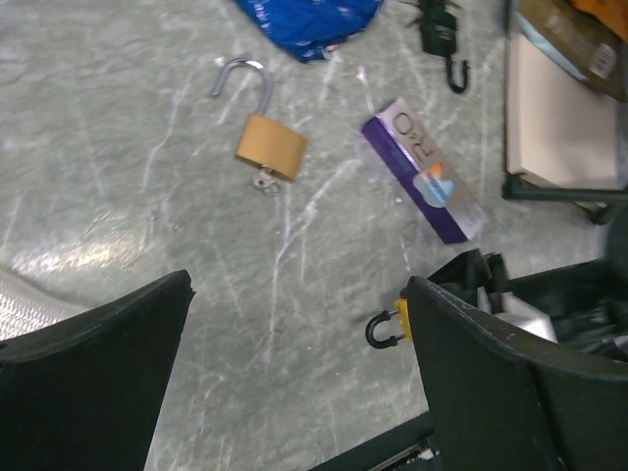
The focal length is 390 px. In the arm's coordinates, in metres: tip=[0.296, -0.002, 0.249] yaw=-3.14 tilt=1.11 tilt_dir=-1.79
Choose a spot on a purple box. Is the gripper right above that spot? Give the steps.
Purple box: pixel (425, 172)
Where the gripper would land: (205, 296)
Offset right in the picture ≈ 0.237 m
Offset up in the picture ≈ 0.151 m
Picture right, in the arm's axes = (cos(yaw), sin(yaw)) = (cos(-3.14), sin(-3.14)) = (-1.000, -0.002)
Picture up, in the arm's axes = (-sin(yaw), cos(yaw)) = (0.002, -1.000)
Move = offset right × picture right + offset up × picture up = 0.237 × (-1.000, -0.002) + 0.151 × (0.002, -1.000) = (-0.237, -0.151) m
Target = tip + move = (0.296, -0.002) + (-0.237, -0.151) = (0.059, -0.153) m
Length of the move = √((-0.237)² + (-0.151)²) = 0.281 m
Lined up (within 0.02 m)? 0.281 ≥ 0.02, so no
